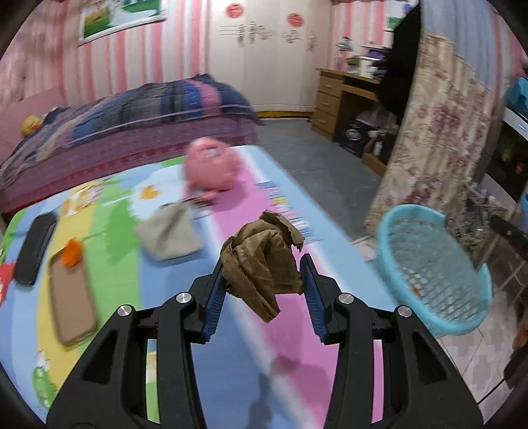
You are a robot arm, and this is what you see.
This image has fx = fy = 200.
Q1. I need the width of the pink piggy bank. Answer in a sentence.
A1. To fit around the pink piggy bank, the fingers should spread 3.2 inches.

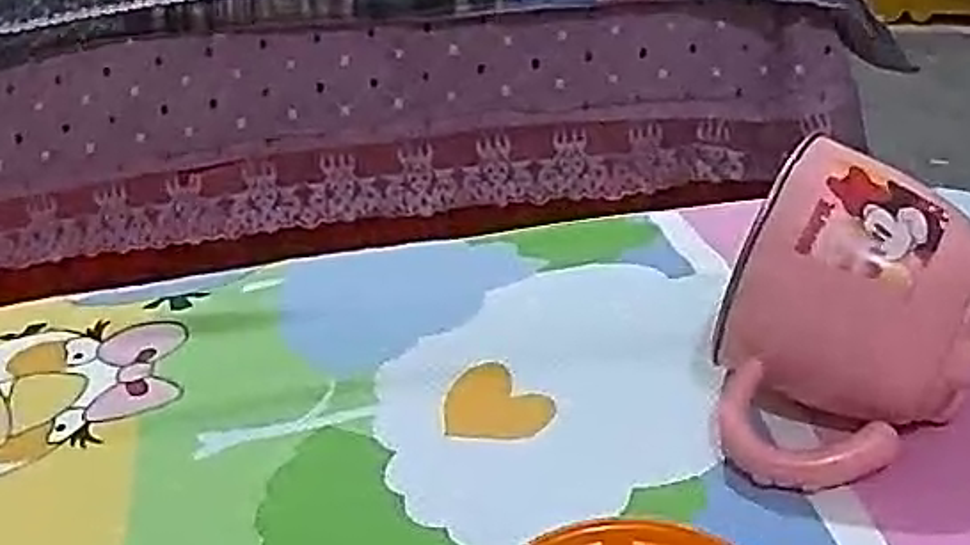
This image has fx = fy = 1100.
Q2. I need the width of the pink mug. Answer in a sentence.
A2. To fit around the pink mug, the fingers should spread 3.0 inches.

